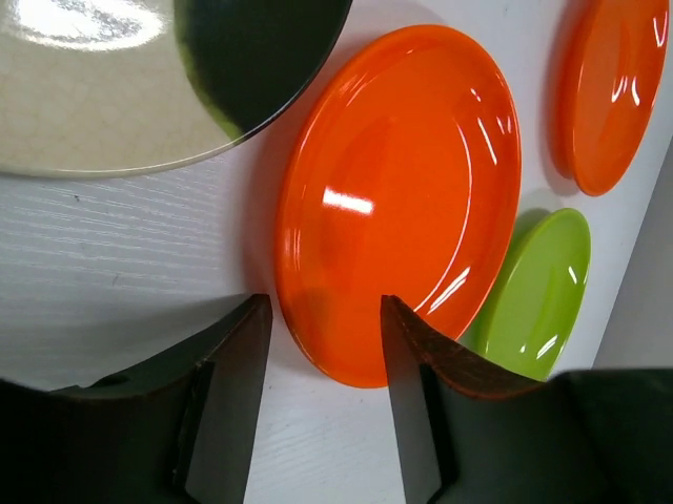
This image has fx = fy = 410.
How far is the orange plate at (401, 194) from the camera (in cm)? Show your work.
Physical span: about 14.7 cm
Opposite edges: (339, 381), (456, 31)
Span in pixels = sqrt((456 - 339)^2 + (381 - 31)^2) = 369 px
Distance from the camera = focal length * physical span / span in pixels = 410 * 14.7 / 369 = 16.3 cm
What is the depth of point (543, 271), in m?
0.296
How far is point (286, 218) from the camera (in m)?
0.137
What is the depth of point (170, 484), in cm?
6.9
